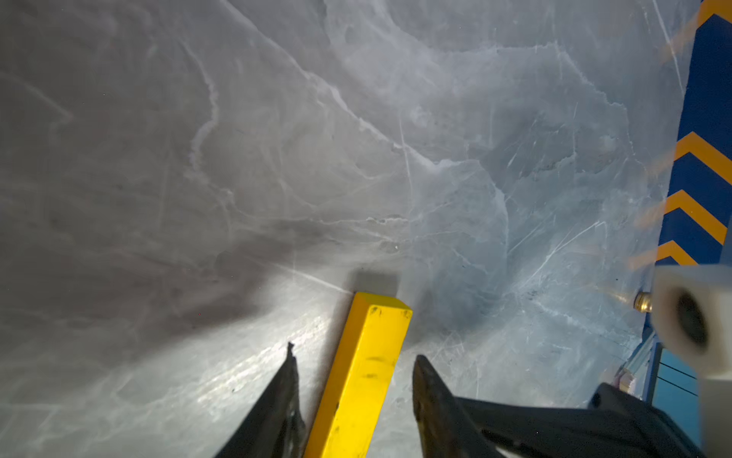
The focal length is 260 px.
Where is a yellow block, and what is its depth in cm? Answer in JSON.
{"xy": [374, 333], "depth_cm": 12.5}
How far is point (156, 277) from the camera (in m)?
0.090
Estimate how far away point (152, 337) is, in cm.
9.3
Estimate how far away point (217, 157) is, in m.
0.092
